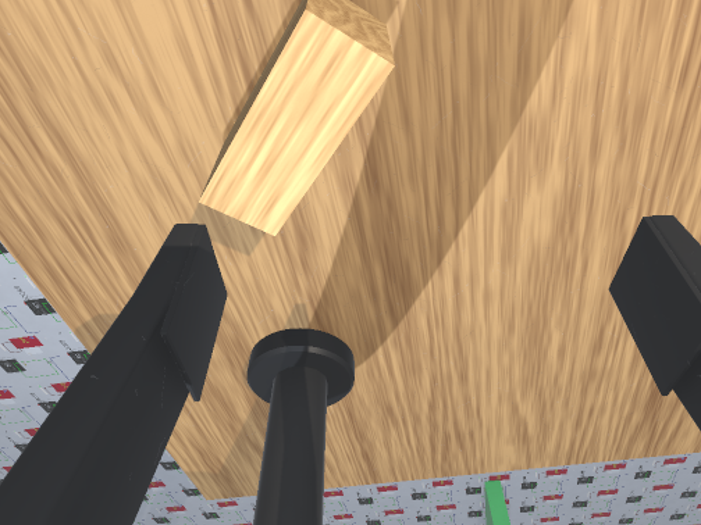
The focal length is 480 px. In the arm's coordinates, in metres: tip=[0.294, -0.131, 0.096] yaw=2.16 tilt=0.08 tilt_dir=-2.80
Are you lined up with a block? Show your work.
Block: at (299, 109)
Where the gripper would land: (376, 4)
Offset right in the image ≈ -0.037 m
Offset up in the image ≈ -0.028 m
Image right, in the arm's axes = (cos(yaw), sin(yaw)) = (cos(2.16), sin(2.16)) = (-0.556, 0.831)
Image up, in the arm's axes = (-sin(yaw), cos(yaw)) = (-0.831, -0.556)
Move = offset right × image right + offset up × image up = -0.037 × (-0.556, 0.831) + (-0.028) × (-0.831, -0.556) = (0.044, -0.015) m
New position = tip + move = (0.294, -0.131) + (0.044, -0.015) = (0.338, -0.146) m
Distance to move = √(0.044² + (-0.015)²) = 0.046 m
Lined up (within 0.02 m)? 0.046 ≥ 0.02, so no
